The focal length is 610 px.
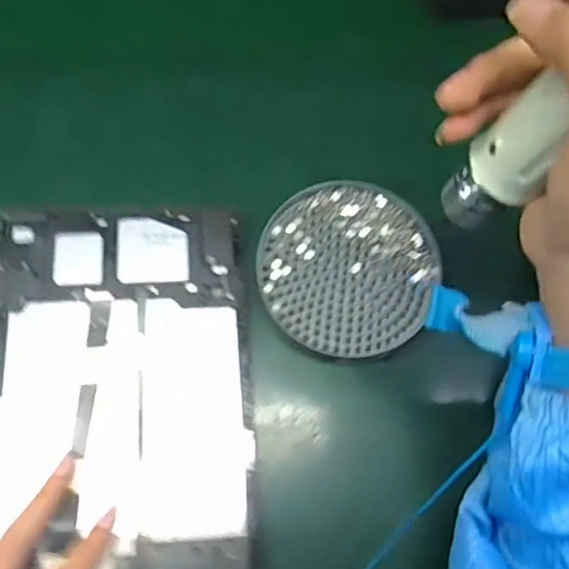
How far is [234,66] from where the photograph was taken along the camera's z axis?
0.518 m

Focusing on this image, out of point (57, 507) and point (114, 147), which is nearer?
point (57, 507)

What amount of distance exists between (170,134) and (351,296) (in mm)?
216

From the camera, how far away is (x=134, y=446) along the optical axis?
1.130 feet

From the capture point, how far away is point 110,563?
0.319 meters

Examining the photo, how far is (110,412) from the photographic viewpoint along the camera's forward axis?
347mm

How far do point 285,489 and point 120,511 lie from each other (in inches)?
3.69

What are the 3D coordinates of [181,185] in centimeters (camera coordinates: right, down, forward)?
(-8.5, -8.1, 50.4)

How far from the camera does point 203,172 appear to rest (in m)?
0.512

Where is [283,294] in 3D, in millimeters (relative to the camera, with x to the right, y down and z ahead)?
(-1, 7, 384)

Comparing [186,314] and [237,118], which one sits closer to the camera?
[186,314]

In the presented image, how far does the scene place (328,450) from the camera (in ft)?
1.207

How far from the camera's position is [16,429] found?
33.9 centimetres

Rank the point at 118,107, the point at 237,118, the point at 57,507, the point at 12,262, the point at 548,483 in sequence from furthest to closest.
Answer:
the point at 237,118, the point at 118,107, the point at 12,262, the point at 57,507, the point at 548,483

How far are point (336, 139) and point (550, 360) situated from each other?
1.136 ft

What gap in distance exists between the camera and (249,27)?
51.6 centimetres

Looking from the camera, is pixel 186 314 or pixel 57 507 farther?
pixel 186 314

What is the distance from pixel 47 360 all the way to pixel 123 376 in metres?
0.045

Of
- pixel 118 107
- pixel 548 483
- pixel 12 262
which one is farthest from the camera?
pixel 118 107

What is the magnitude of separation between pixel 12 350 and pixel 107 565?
13.4 cm

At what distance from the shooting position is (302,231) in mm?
398

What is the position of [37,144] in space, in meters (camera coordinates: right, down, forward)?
(-0.173, -0.098, 0.429)

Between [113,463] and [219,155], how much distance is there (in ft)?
0.916
